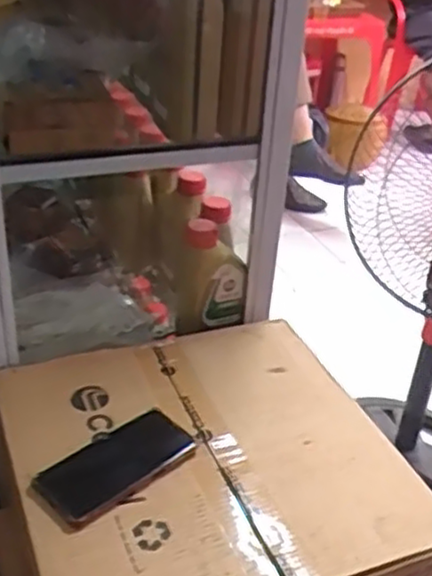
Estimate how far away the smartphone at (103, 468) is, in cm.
73.4
